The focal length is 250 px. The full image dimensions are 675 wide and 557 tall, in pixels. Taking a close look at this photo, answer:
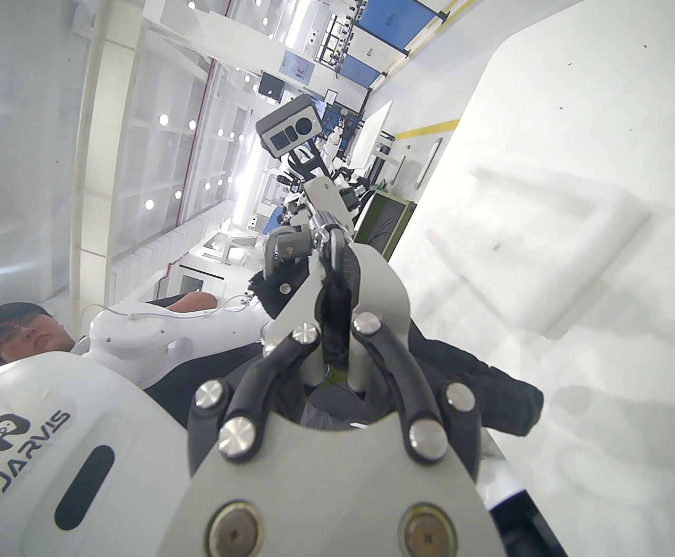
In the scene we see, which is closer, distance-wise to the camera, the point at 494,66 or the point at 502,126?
the point at 502,126

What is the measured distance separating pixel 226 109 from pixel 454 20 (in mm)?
5054

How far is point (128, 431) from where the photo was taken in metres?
0.239

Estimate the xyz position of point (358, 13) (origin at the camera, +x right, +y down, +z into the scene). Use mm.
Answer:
(348, -4012, 3741)

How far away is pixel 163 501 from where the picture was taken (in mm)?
220

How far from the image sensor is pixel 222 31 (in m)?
3.937

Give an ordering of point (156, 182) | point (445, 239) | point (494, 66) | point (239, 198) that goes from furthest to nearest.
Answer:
point (239, 198)
point (156, 182)
point (494, 66)
point (445, 239)

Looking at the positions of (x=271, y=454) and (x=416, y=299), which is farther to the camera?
(x=416, y=299)

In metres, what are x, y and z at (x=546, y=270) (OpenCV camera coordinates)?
(0.213, 0.002, 0.249)

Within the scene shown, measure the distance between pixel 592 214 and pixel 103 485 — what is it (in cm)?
50.6

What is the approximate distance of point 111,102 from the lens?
10.340ft

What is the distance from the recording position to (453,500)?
0.047m

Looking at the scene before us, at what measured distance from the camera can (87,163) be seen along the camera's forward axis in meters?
3.327

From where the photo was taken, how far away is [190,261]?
5880 mm

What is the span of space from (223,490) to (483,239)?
0.421 m

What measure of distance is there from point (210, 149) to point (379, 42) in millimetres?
4279

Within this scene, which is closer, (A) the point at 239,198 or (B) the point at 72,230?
(B) the point at 72,230

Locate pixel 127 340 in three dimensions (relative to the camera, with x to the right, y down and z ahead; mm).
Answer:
(-311, 107, 361)

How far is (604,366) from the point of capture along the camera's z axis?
0.213 m

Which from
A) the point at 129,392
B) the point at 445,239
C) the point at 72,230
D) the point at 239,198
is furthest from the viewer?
the point at 239,198

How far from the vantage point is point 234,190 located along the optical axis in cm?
638.9

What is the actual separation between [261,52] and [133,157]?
2.856 m

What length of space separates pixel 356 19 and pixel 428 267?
5.205 meters
